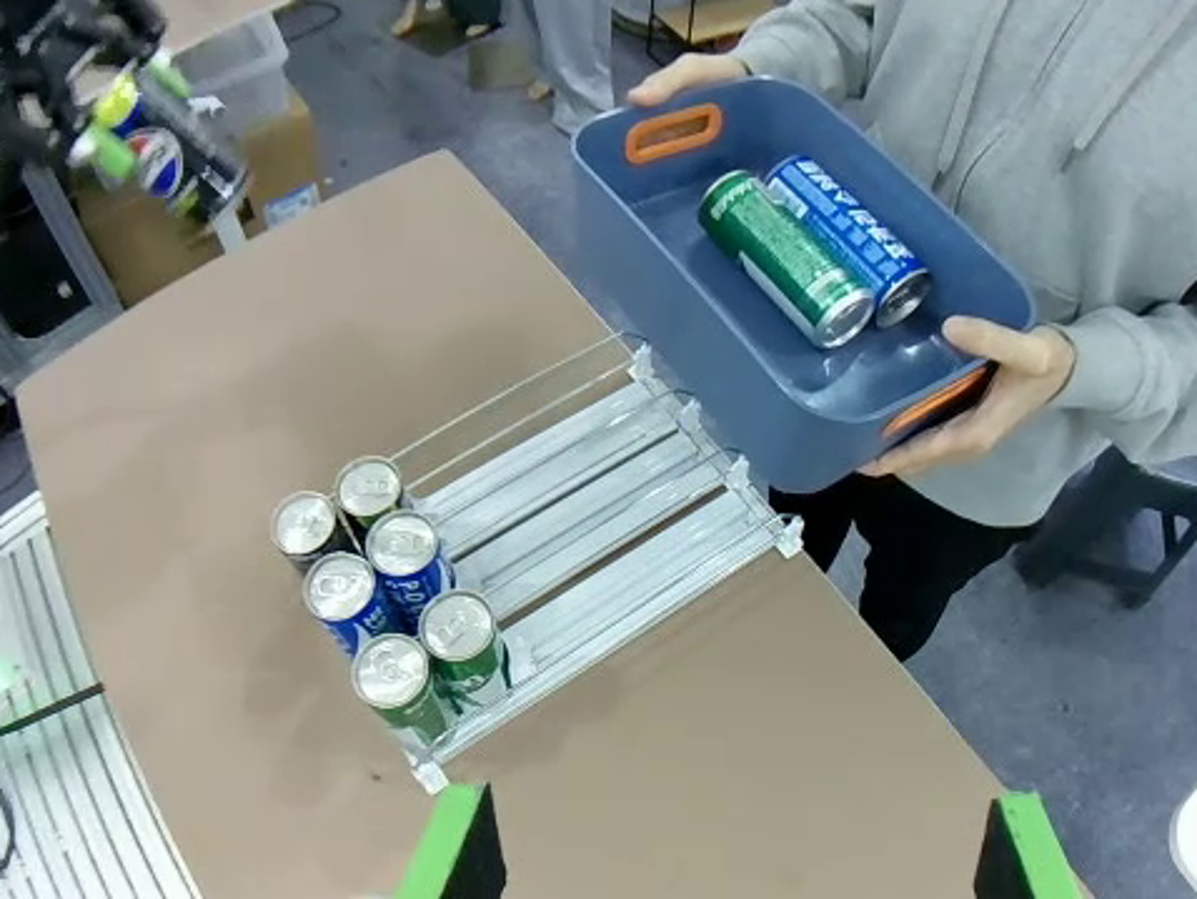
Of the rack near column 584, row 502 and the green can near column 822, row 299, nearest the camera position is the green can.
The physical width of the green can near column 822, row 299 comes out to 4.9 centimetres.
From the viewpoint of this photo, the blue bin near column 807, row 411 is 48.4 centimetres away.
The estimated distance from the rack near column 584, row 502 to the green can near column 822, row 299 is 31.8 centimetres.
